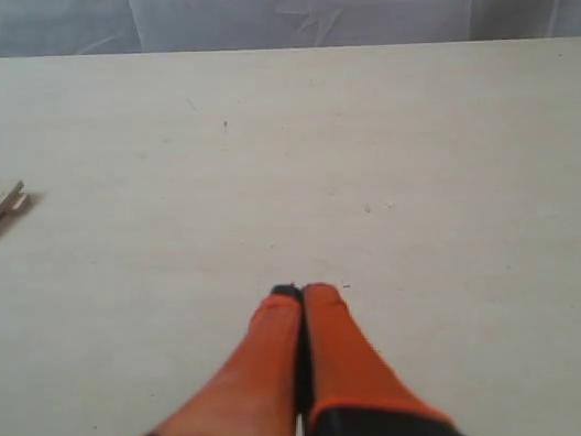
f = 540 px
> Is the surface at (x=346, y=61) located more distant from the camera compared to the surface at (x=362, y=323)?
[A] No
[B] Yes
B
> Please identify which of the surface at (x=109, y=274) and the surface at (x=189, y=375) is nearest the camera.
[A] the surface at (x=189, y=375)
[B] the surface at (x=109, y=274)
A
> Depth of the surface at (x=57, y=317) from the viewer?
[A] 18.5 cm
[B] 35.2 cm
B
